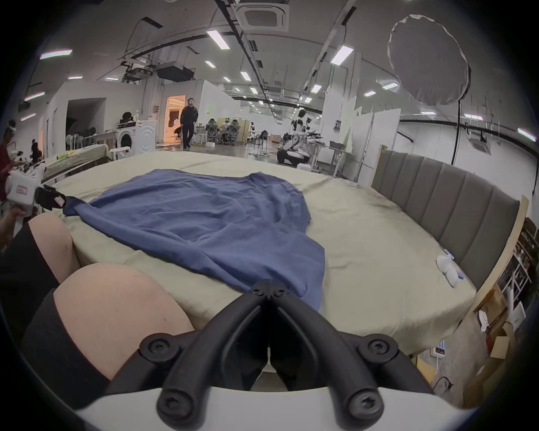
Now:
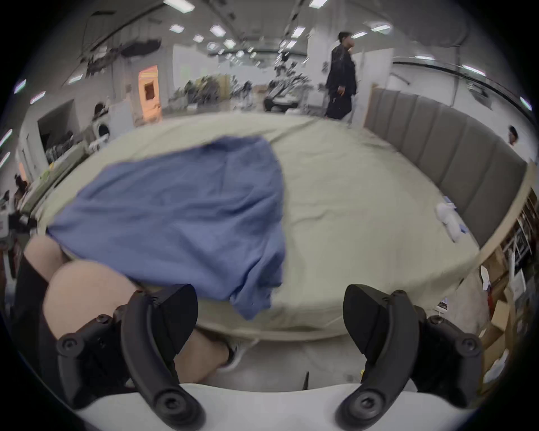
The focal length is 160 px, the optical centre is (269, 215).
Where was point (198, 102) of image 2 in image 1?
[216, 141]
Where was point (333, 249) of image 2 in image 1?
[355, 294]
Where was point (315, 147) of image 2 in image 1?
[332, 205]
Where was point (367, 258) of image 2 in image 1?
[382, 302]
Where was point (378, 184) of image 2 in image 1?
[387, 241]
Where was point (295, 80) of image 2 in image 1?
[308, 136]
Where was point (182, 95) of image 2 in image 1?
[202, 131]
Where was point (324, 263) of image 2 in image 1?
[349, 305]
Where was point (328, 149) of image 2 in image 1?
[343, 208]
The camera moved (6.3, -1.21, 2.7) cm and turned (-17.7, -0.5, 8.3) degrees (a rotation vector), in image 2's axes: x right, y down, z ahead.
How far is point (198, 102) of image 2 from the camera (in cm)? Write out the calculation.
Same point in image 1: (216, 141)
Lens distortion: too large to triangulate
Estimated depth ≈ 500.4 cm
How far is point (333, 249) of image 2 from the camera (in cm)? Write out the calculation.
Same point in image 1: (355, 294)
Lens distortion: too large to triangulate
Estimated depth ≈ 21.2 cm
